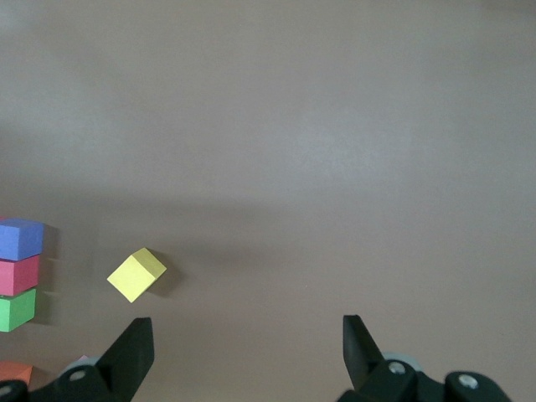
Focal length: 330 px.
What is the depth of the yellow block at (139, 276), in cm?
57.3
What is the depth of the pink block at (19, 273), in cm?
61.9
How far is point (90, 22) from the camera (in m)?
0.577
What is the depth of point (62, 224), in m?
0.613
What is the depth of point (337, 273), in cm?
60.0
